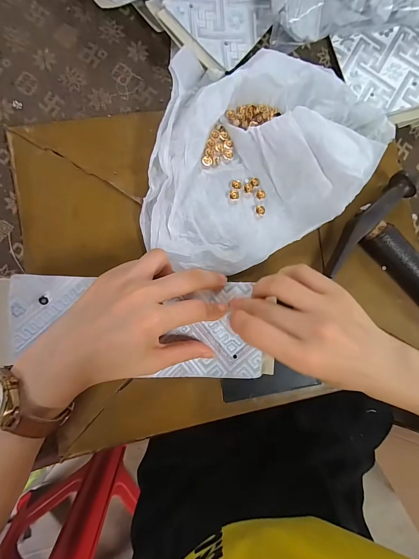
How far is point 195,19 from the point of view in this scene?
0.988ft

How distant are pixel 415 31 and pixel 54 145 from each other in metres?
0.410

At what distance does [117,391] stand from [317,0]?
442 millimetres

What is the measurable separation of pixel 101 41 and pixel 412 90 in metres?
0.338

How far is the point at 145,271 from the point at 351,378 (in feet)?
0.575

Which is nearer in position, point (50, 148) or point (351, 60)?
point (50, 148)

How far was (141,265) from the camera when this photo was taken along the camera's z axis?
0.242 metres

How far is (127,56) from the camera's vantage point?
0.309 metres

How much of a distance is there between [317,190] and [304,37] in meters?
0.178

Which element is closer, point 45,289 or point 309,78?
point 45,289

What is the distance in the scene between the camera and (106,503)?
29.07 inches

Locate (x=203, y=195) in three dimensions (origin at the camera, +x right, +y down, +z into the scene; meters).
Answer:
(-0.006, -0.085, 0.298)

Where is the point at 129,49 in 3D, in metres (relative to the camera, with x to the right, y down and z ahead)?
(-0.084, -0.243, 0.309)

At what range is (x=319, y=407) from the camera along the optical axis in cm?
44.2

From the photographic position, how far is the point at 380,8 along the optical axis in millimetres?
306

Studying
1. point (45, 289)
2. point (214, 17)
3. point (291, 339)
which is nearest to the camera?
point (291, 339)

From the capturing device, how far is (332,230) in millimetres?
315

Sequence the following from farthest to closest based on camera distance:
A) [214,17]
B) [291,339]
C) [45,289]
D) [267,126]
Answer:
[214,17]
[267,126]
[45,289]
[291,339]

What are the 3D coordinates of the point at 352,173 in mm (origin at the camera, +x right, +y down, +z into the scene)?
(126, -94, 258)

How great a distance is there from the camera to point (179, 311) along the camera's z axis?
228mm

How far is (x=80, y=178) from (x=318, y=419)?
449 millimetres

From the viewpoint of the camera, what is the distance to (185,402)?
0.939ft

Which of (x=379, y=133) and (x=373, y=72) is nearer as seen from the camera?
(x=379, y=133)
